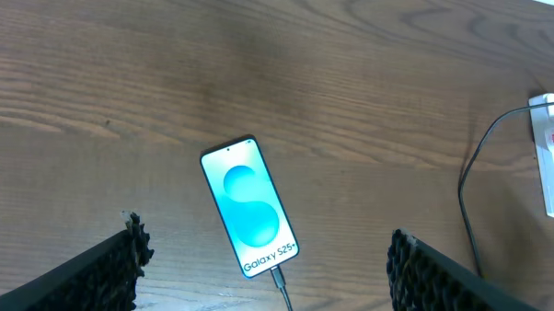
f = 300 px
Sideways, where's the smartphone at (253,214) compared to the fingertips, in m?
The lateral move that lines the hand up with the smartphone at (253,214) is 0.019 m left.

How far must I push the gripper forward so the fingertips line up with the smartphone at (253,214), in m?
Along the gripper's pointing direction, the smartphone at (253,214) lies ahead of the fingertips by 0.220 m.

